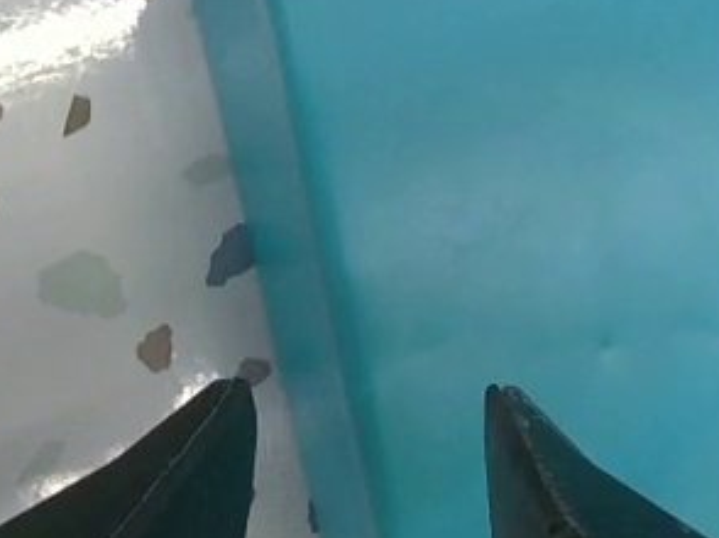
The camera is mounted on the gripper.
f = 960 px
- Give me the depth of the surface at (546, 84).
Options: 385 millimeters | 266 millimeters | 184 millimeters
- 184 millimeters
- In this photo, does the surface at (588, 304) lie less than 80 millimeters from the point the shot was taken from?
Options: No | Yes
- No
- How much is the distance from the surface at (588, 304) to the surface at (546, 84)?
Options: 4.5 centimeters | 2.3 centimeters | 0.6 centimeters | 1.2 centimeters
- 4.5 centimeters
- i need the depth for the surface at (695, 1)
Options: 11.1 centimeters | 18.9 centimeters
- 18.9 centimeters
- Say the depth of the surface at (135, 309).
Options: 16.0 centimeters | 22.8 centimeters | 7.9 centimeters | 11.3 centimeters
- 22.8 centimeters
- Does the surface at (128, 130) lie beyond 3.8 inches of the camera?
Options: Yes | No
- Yes
